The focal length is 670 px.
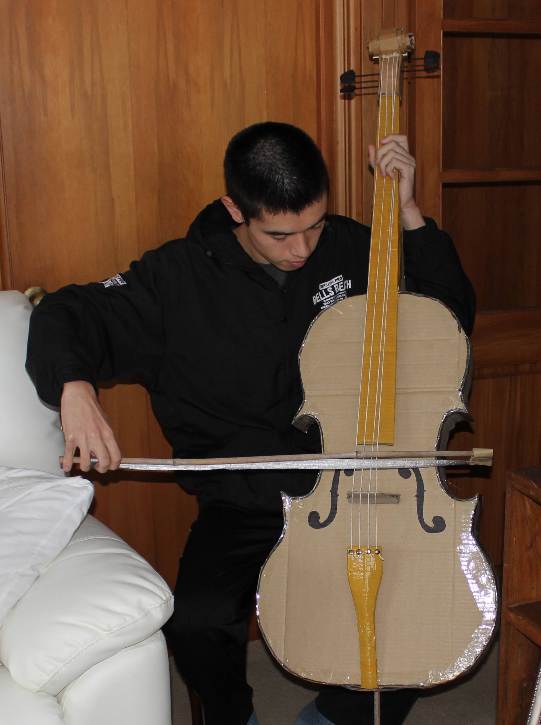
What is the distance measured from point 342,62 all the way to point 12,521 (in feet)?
4.25

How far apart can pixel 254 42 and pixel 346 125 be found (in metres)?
0.30

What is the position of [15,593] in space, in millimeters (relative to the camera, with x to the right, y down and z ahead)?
(-391, 353, 1031)

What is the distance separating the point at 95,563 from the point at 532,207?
1.54 meters

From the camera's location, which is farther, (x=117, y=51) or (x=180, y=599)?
(x=117, y=51)

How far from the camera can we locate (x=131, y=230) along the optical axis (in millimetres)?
1636

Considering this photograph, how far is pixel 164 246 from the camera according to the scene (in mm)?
1470

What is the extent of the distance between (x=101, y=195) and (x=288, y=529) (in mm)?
950

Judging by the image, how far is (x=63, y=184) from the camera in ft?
5.14

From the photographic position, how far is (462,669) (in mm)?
961

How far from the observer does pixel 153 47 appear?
61.7 inches

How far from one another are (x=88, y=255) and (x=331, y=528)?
935 millimetres

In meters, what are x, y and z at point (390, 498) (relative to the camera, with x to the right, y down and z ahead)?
(0.19, 0.21, 1.05)

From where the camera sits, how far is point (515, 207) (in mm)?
1941

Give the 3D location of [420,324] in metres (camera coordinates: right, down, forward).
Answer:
(0.26, -0.07, 1.17)

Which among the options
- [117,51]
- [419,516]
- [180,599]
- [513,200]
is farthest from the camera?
[513,200]

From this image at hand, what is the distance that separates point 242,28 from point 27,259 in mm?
754

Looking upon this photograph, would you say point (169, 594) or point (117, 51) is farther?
point (117, 51)

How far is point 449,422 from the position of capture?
113 centimetres

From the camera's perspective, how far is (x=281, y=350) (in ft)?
4.65

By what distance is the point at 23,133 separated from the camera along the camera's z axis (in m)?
1.52

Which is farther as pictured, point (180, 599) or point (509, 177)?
point (509, 177)

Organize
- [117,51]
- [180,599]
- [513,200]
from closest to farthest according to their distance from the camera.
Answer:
1. [180,599]
2. [117,51]
3. [513,200]
